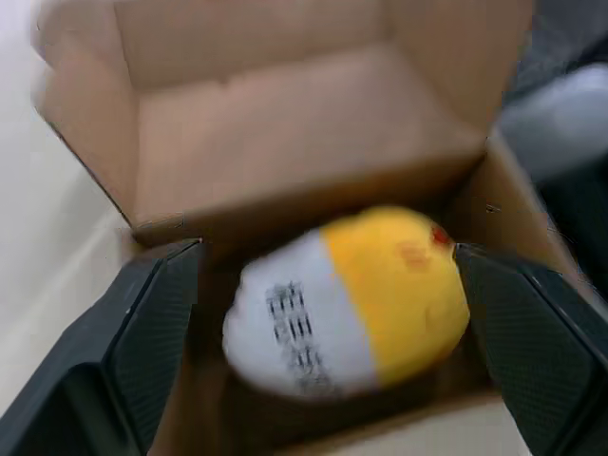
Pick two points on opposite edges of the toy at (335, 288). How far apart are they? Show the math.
Actual size ≈ 6.5 cm
Edge pixels: (316, 229), (368, 391)
Size in the image = sqrt((368 - 316)^2 + (391 - 229)^2) = 170 px
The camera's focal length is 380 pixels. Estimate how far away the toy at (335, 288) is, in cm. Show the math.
Depth = focal length * actual size / size in the image = 380 * 6.5 / 170 = 14.5 cm
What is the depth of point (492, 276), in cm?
8.1
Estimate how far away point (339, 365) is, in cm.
13.2
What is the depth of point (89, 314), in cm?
6.3
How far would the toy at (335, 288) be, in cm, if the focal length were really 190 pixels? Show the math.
Depth = focal length * actual size / size in the image = 190 * 6.5 / 170 = 7.3 cm
